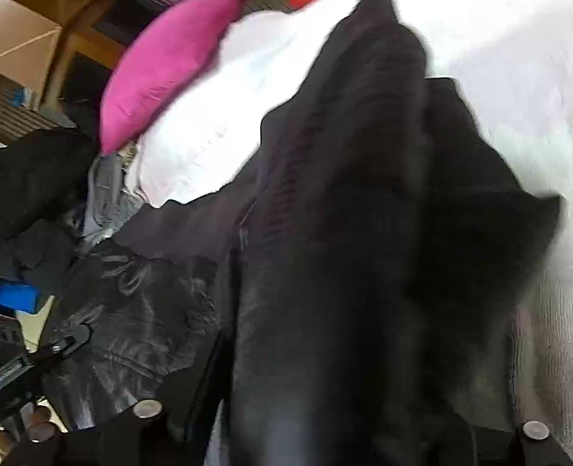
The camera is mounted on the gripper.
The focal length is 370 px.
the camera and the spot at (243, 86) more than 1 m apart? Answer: no
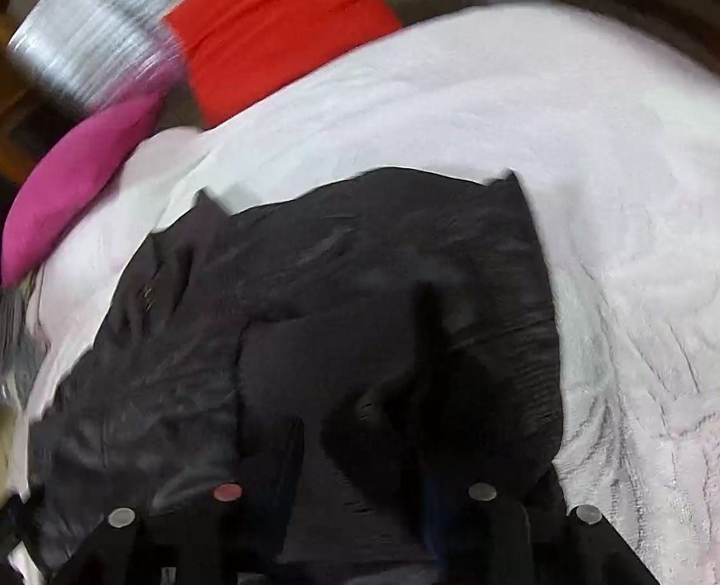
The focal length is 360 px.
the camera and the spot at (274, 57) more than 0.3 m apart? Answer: yes
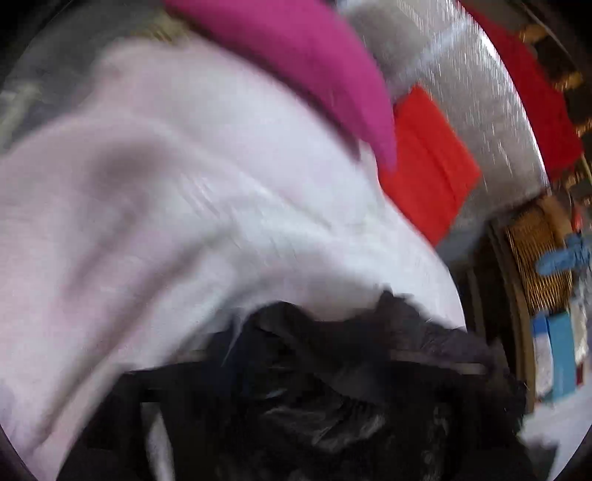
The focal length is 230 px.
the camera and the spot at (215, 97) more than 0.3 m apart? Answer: no
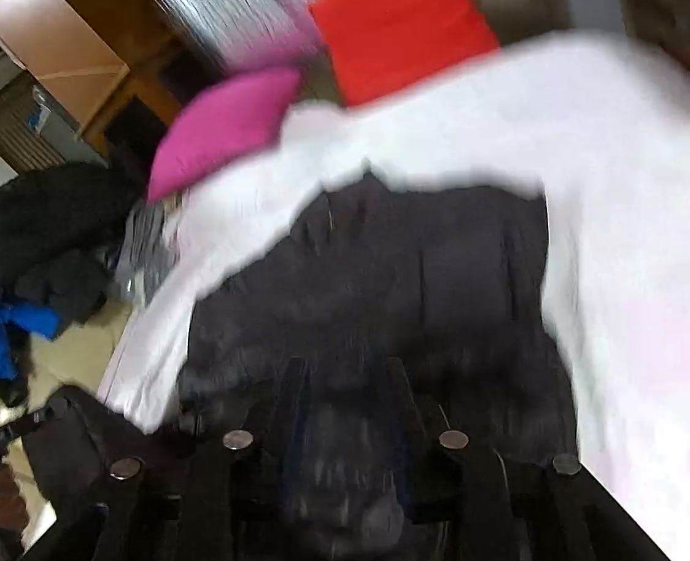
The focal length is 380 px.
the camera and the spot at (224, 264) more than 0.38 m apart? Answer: yes
